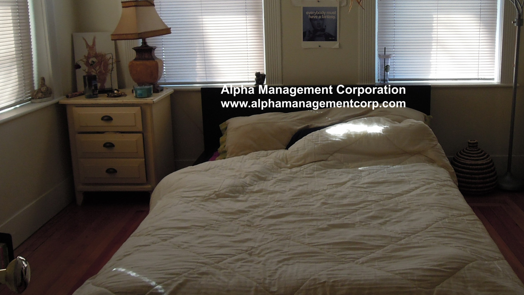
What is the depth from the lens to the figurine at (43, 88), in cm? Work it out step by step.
Edges: (42, 76), (42, 101)
Physical span across the line of sight ≈ 15.7 cm
Span in pixels = 101 − 76 = 25 px
Focal length ≈ 510 px
Depth = focal length × physical span / span in pixels = 510 × 15.7 / 25 = 320.3 cm
